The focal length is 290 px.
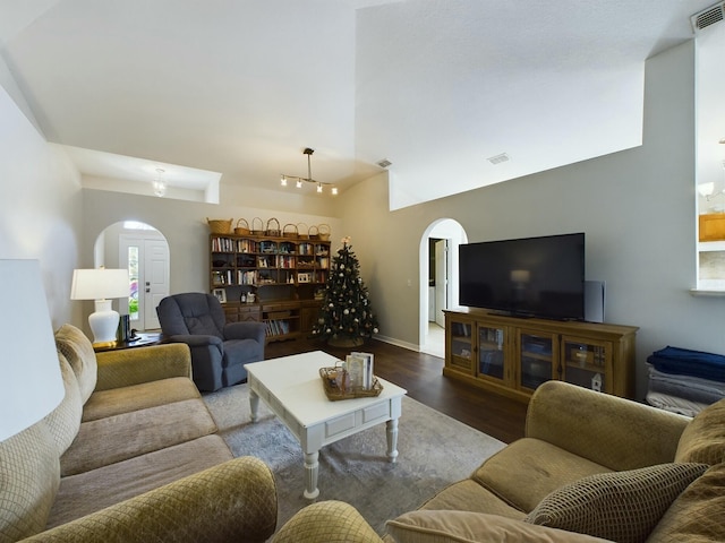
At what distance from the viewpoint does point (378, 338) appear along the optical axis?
206 inches

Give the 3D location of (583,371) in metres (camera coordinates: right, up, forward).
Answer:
(1.91, -0.86, 2.51)

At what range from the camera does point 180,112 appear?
3.14 meters

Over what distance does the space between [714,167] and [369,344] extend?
183 inches

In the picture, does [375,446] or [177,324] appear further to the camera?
[177,324]

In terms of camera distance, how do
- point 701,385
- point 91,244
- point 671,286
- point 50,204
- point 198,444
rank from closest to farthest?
point 198,444
point 701,385
point 671,286
point 50,204
point 91,244

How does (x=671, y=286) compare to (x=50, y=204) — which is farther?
(x=50, y=204)

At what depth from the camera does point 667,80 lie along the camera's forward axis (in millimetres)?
2324

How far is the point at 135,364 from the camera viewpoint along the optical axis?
2.07 m

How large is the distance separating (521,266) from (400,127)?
217 centimetres

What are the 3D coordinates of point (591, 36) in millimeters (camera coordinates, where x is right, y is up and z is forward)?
(1757, 1800, 2230)

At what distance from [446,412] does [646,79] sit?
3.29 m

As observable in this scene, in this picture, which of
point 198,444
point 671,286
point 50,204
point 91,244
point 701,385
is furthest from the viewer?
point 91,244

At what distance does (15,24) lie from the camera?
1967 millimetres

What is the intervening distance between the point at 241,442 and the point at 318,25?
312 centimetres

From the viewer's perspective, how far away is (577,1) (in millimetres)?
1979

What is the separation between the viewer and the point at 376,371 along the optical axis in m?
3.61

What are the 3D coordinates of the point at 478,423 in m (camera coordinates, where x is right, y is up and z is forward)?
(0.96, -1.26, 2.40)

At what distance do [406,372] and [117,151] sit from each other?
189 inches

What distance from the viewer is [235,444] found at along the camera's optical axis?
209 cm

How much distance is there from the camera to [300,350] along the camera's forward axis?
459cm

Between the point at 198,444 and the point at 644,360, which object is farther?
the point at 644,360

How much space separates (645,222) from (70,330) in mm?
4341
